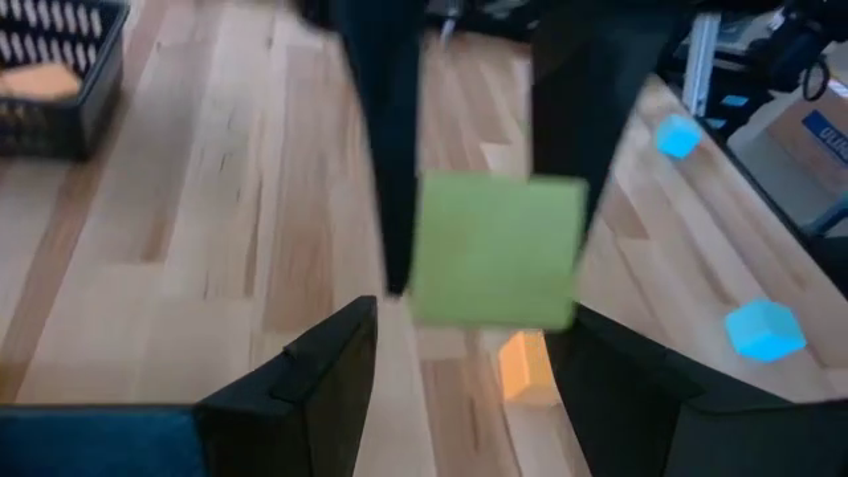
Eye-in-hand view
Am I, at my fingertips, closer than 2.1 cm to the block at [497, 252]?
No.
